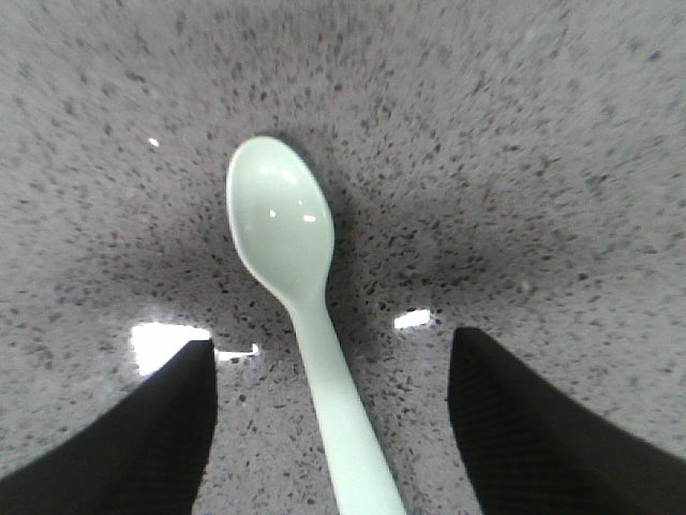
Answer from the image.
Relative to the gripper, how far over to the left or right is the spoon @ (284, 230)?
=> 1.4 centimetres to the left, roughly.
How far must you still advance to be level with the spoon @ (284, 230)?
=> Around 6.4 centimetres to go.
